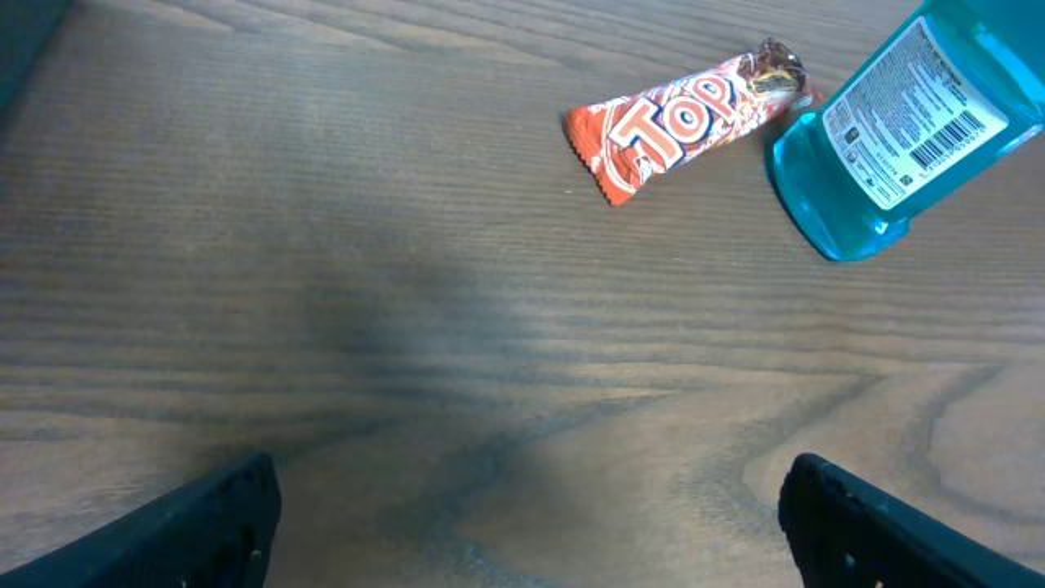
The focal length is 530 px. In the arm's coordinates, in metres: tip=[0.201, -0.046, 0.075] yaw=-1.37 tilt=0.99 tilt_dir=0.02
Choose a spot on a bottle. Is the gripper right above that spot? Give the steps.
Bottle: at (938, 106)
Where the gripper would land: (450, 528)
Gap right in the picture ≈ 0.169 m
Gap up in the picture ≈ 0.149 m
Picture right, in the arm's axes = (cos(yaw), sin(yaw)) = (cos(-1.37), sin(-1.37)) = (0.199, -0.980)
Picture up, in the arm's axes = (-sin(yaw), cos(yaw)) = (0.980, 0.199)
Move = gap right * picture right + gap up * picture up = 0.169 * (0.199, -0.980) + 0.149 * (0.980, 0.199) = (0.180, -0.136) m
Goal = tip + move = (0.201, -0.046) + (0.180, -0.136) = (0.381, -0.182) m
Length of the move = sqrt(0.180^2 + (-0.136)^2) = 0.226 m
Lined up (within 0.02 m)? 0.226 >= 0.02, so no
